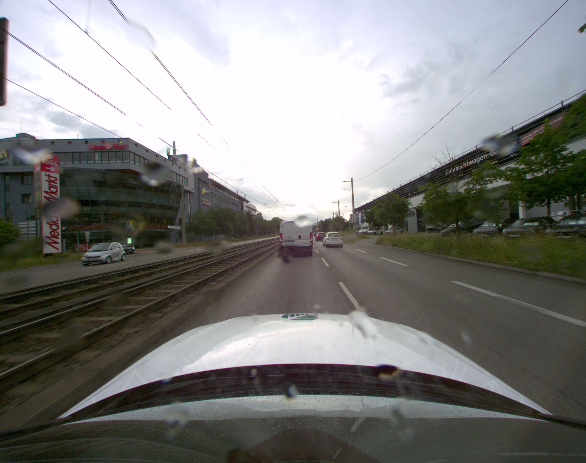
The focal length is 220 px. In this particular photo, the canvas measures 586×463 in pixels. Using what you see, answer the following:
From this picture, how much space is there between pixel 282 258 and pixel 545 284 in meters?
10.3

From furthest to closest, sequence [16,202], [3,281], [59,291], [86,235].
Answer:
[16,202], [86,235], [3,281], [59,291]

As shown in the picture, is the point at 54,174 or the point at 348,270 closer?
the point at 348,270

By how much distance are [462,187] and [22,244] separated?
1581 inches

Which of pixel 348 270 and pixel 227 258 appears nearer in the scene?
pixel 348 270

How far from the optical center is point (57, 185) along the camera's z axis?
20471 mm

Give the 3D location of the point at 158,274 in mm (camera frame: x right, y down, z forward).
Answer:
(-5717, 1792, 9018)

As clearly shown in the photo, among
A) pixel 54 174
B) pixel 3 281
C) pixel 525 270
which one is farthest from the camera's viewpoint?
pixel 54 174

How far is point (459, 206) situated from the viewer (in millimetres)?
11694

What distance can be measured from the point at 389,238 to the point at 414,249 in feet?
21.7

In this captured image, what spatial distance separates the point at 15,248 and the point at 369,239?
40821 mm

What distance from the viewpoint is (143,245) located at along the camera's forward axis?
159 feet

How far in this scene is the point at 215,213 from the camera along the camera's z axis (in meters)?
59.6

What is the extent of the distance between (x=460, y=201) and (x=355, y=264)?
7.76m

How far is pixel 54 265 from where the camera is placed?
54.4 ft

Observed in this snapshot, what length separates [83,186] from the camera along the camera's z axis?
40770mm

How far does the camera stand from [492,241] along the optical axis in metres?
9.85

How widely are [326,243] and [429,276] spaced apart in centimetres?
1353

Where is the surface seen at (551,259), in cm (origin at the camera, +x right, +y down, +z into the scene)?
(864, 97, 743)

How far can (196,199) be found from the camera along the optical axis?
2748 inches

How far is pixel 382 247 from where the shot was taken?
63.9 ft

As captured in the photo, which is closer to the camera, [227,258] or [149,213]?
[227,258]

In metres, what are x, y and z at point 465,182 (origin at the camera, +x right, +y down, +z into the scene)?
(9.92, -2.80, 12.95)
